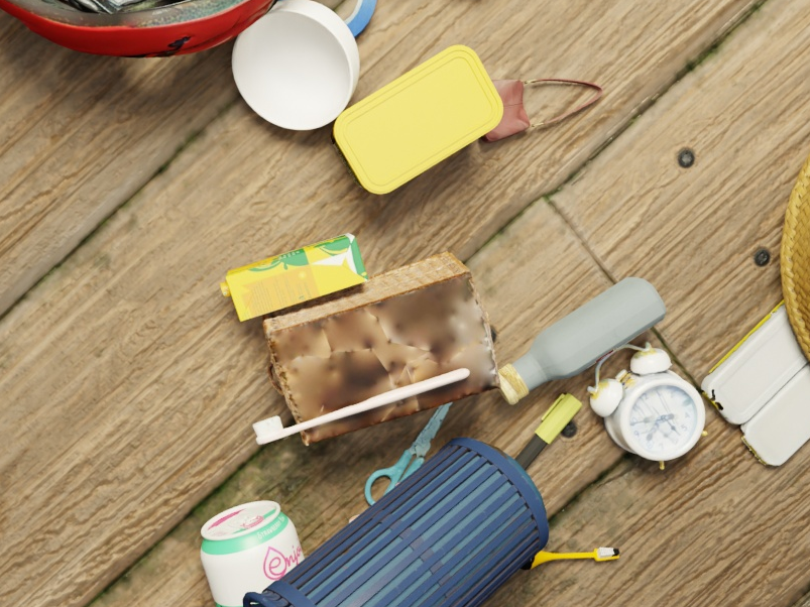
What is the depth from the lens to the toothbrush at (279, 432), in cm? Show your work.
Edges: (256, 435), (463, 368)
Actual size across the view ≈ 17.6 cm
Size in the image = sqrt((463 - 256)^2 + (435 - 368)^2) = 218 px
Focal length ≈ 930 px
Depth = focal length * actual size / size in the image = 930 * 17.6 / 218 = 75.1 cm
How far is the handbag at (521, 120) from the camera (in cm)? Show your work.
Edges: (499, 96), (603, 92)
Actual size across the view ≈ 9.4 cm
Size in the image = sqrt((603 - 499)^2 + (96 - 92)^2) = 104 px
Depth = focal length * actual size / size in the image = 930 * 9.4 / 104 = 84.1 cm
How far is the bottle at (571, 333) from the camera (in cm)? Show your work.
Edges: (501, 390), (657, 290)
Actual size across the view ≈ 17.0 cm
Size in the image = sqrt((657 - 501)^2 + (390 - 290)^2) = 185 px
Depth = focal length * actual size / size in the image = 930 * 17.0 / 185 = 85.5 cm
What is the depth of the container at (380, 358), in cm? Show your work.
Edges: (275, 386), (487, 314)
Actual size across the view ≈ 19.5 cm
Size in the image = sqrt((487 - 275)^2 + (386 - 314)^2) = 224 px
Depth = focal length * actual size / size in the image = 930 * 19.5 / 224 = 81.0 cm
